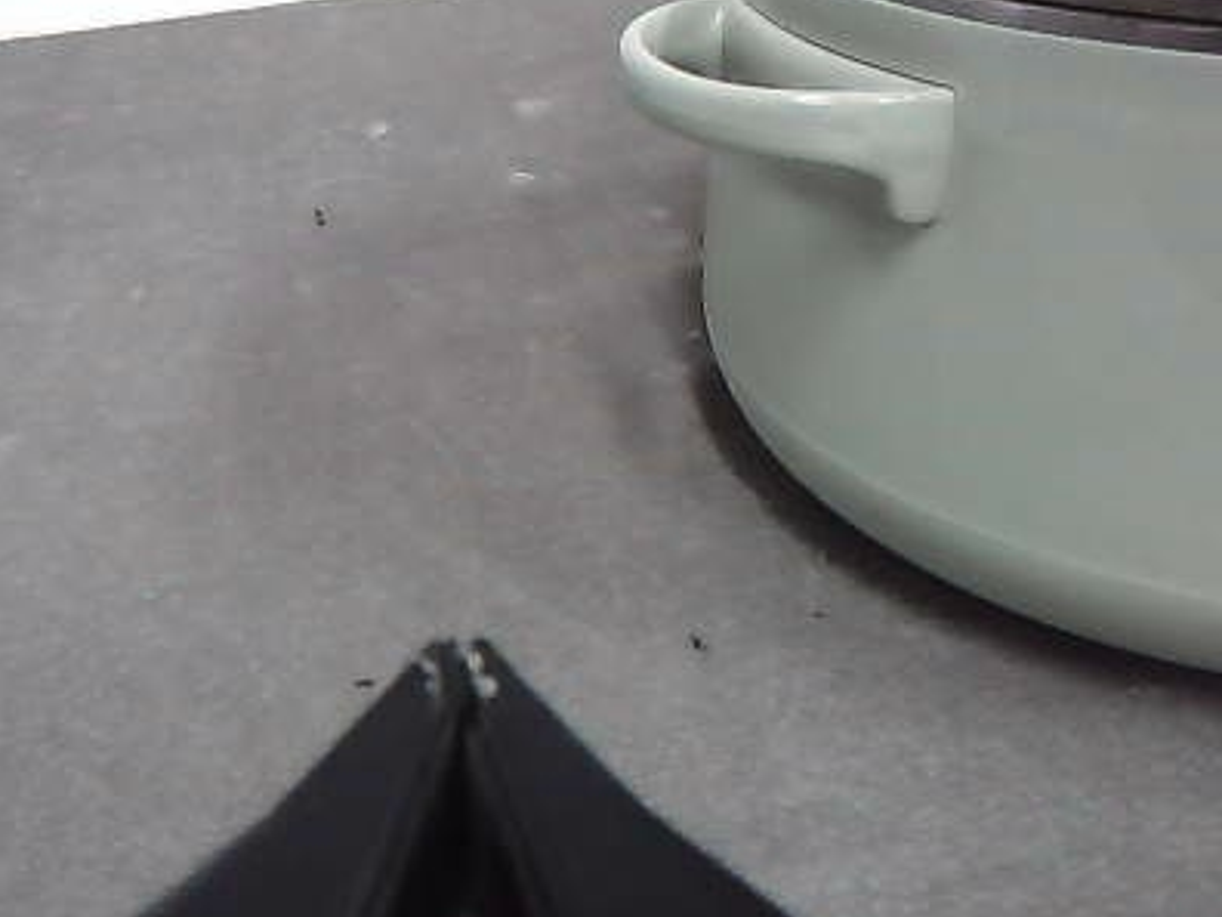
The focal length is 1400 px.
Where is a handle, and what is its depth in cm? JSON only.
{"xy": [884, 125], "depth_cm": 24.1}
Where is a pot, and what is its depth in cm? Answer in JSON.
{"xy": [1047, 84], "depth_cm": 22.4}
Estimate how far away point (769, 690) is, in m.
0.293
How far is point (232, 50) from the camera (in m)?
0.697
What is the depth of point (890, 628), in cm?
30.5
